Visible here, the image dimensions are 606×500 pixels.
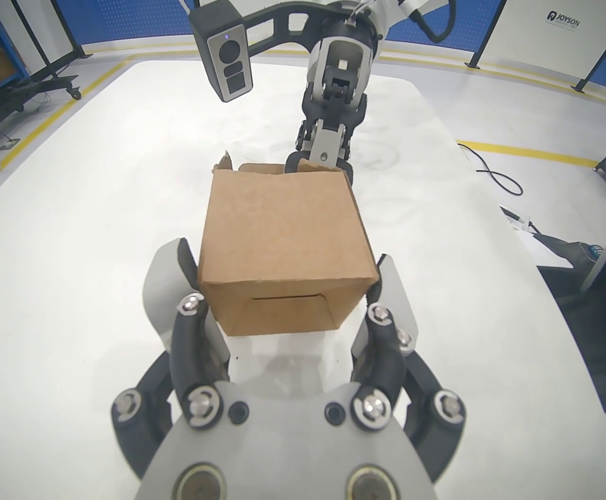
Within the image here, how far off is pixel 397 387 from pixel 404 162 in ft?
0.990

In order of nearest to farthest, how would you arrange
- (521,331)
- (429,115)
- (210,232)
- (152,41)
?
(210,232) → (521,331) → (429,115) → (152,41)

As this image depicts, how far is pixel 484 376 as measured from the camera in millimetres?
148

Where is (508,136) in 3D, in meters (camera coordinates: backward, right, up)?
(-1.494, 1.565, 0.839)

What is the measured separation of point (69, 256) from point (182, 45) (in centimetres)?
333.7

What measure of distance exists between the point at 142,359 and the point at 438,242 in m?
0.268

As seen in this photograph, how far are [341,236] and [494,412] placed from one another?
15.8 centimetres

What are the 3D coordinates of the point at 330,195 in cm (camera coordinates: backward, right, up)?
(-12.3, 2.2, 3.2)

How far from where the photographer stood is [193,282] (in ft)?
0.316

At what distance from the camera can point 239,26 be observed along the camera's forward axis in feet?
0.513

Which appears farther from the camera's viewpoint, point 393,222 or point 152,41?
point 152,41

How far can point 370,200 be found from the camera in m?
0.247

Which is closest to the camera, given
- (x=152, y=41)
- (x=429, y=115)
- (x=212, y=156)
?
(x=212, y=156)

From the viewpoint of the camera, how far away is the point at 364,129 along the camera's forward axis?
1.102ft

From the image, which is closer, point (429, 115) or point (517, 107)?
point (429, 115)

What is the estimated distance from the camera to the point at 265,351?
154 millimetres

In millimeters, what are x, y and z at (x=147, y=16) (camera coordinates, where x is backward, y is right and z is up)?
(-2111, -1483, 2480)

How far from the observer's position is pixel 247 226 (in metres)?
0.109

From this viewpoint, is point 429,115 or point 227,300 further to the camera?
point 429,115

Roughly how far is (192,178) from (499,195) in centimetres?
154.6

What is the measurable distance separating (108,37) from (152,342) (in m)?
3.790

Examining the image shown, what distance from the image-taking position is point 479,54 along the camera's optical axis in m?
2.244

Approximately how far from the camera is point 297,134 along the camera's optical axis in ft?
1.033
